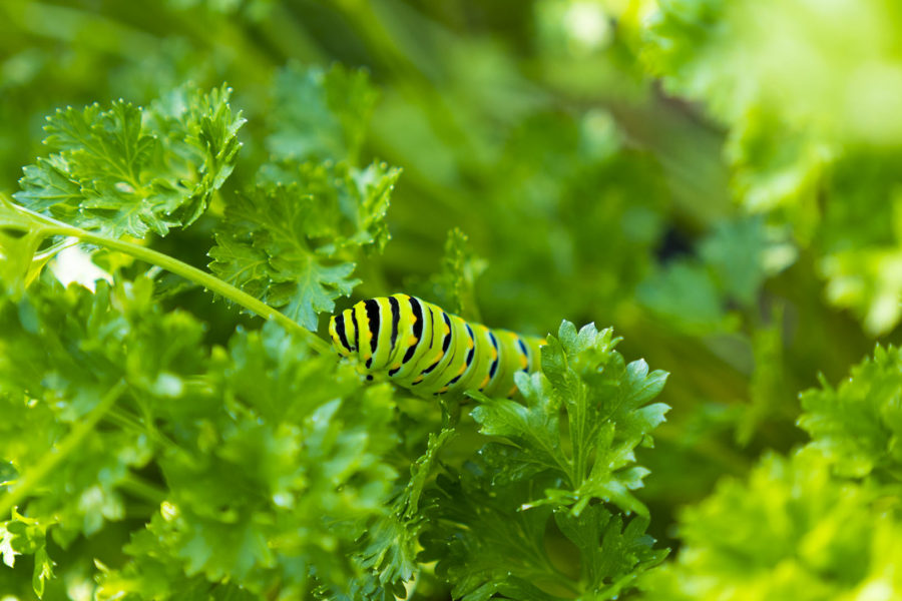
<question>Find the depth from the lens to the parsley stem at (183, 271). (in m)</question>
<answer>0.128</answer>
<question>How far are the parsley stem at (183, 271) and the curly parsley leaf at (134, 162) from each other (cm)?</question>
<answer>1.9</answer>
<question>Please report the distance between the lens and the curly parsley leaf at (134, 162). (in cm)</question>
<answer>13.9</answer>
